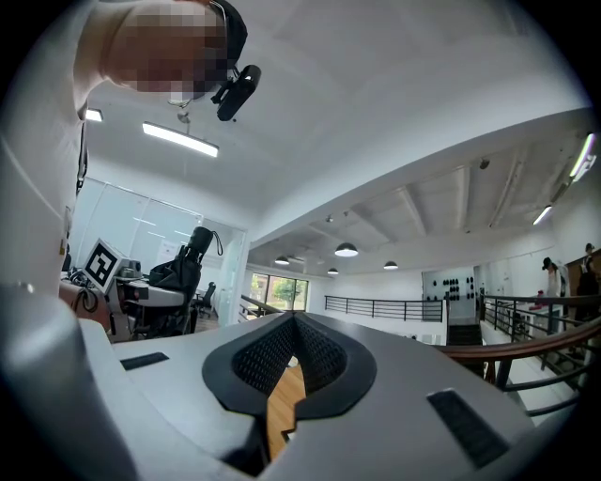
When the spot at [393, 238] and the spot at [205, 201] are compared by camera distance, the farther is the spot at [393, 238].
Looking through the camera, the spot at [287, 138] is about 2.29 meters away.
The spot at [230, 131] is at a depth of 2.06 meters.
The distance between the camera and the spot at [243, 128] comes out to 2.06 meters.
Looking through the camera, the spot at [302, 183] is about 2.03 meters away.
The image puts the spot at [400, 279] at a depth of 5.59 meters.
